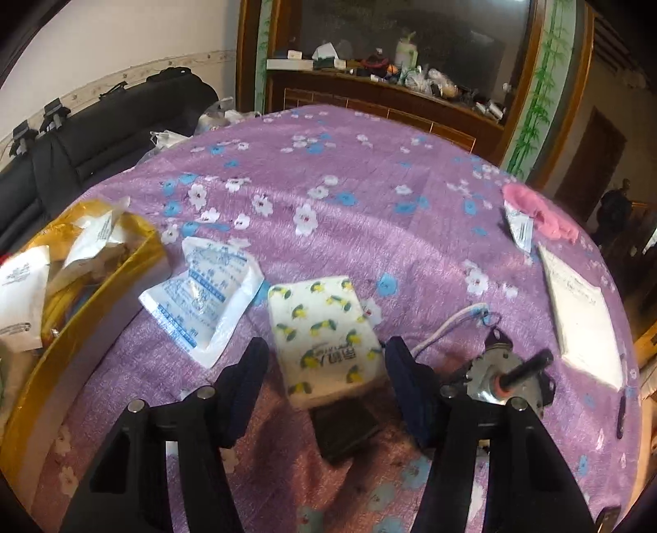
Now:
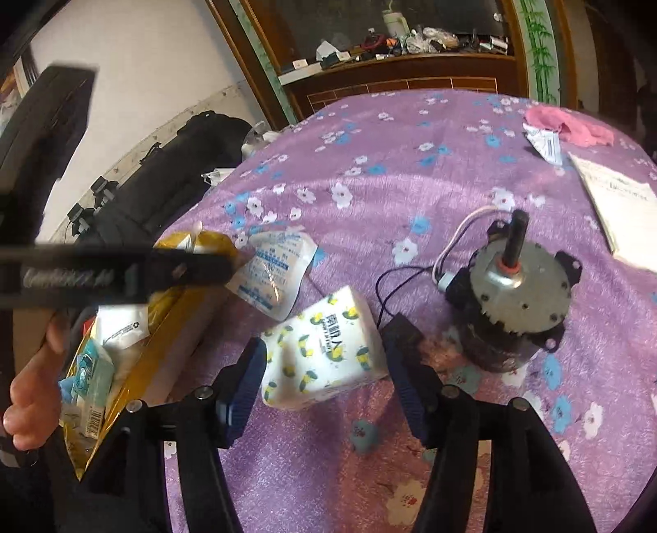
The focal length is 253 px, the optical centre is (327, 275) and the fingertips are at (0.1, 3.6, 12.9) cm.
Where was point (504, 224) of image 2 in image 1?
[499, 334]
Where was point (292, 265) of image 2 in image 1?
[230, 296]
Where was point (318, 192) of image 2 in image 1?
[279, 206]
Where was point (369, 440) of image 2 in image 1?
[314, 527]
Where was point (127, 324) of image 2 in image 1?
[18, 322]
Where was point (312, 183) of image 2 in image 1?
[276, 193]
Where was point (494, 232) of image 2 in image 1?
[491, 342]
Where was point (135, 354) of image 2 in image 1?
[27, 366]
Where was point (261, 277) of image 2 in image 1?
[189, 306]
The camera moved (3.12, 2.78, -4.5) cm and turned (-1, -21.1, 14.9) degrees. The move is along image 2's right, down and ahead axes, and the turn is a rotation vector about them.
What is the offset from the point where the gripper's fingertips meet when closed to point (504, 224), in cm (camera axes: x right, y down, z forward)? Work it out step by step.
In image 1: (499, 334)
Lens distortion: too large to triangulate
Depth by eye ≈ 11.1 cm
Right of the camera ≈ 9.7 cm
Down from the camera ≈ -2.8 cm
Offset = (right, down, depth) − fingertips = (9.7, -2.8, 11.1) − (0.1, 3.6, 12.9) = (9.6, -6.4, -1.8) cm
Between the fingers? no
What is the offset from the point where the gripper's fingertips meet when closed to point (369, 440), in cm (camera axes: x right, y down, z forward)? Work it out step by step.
In image 1: (314, 527)
Lens distortion: too large to triangulate
Depth by eye ≈ 11.5 cm
Right of the camera ≈ 2.3 cm
Down from the camera ≈ 9.0 cm
Offset = (right, down, depth) − fingertips = (2.3, 9.0, 11.5) − (0.1, 3.6, 12.9) = (2.2, 5.4, -1.4) cm
Between the fingers? no
